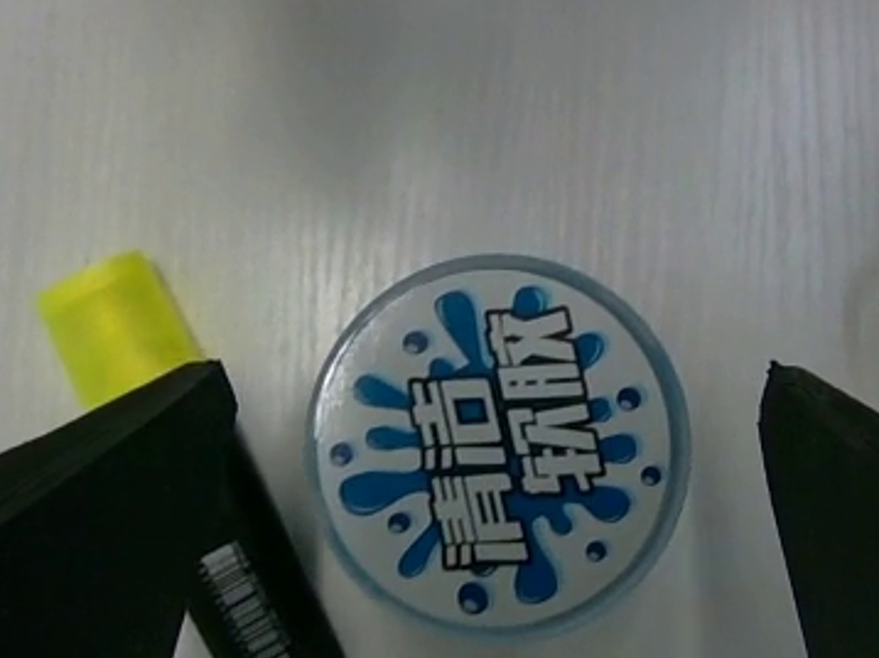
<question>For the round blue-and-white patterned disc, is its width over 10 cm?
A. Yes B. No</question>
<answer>B</answer>
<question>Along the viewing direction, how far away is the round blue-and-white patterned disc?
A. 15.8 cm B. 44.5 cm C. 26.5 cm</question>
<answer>A</answer>
